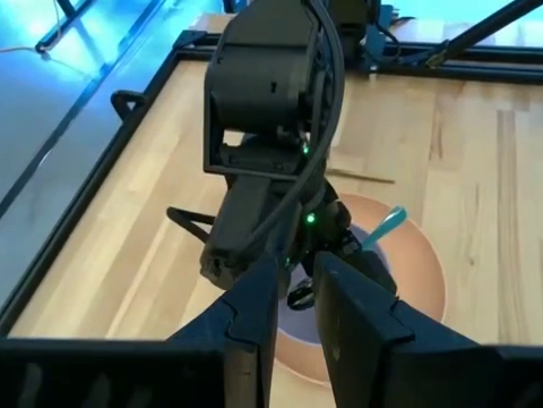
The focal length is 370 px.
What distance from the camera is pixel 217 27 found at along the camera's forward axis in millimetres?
832

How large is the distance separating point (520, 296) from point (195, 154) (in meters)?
0.514

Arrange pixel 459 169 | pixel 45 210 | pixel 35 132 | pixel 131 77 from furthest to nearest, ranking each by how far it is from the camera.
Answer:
pixel 131 77 > pixel 35 132 > pixel 45 210 > pixel 459 169

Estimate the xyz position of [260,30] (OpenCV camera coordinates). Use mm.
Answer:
(-7, -110, 231)

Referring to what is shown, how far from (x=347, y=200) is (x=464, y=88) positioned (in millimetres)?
329

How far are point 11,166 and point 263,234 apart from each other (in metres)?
2.254

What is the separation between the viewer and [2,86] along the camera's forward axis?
2377mm

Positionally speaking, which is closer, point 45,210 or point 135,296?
point 135,296

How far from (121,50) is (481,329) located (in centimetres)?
271.0

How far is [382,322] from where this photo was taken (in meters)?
0.064

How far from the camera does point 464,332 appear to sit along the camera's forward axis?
0.435 metres

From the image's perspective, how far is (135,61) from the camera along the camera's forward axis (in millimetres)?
2403

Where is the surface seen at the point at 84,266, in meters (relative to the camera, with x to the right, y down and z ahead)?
(-0.281, 0.094, 0.533)

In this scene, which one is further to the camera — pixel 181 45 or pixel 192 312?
pixel 181 45

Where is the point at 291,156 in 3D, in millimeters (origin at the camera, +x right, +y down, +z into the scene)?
(13, -31, 246)

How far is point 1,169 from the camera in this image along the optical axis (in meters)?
1.944

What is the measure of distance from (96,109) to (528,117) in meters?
2.179

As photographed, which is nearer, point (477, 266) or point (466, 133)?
point (477, 266)

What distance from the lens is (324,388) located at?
0.416m

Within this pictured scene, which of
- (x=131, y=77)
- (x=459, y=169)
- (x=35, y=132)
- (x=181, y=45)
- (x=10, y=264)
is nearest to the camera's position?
(x=459, y=169)

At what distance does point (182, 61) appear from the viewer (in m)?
0.795

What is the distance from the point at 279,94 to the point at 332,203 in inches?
4.88

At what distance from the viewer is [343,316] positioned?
0.075 m
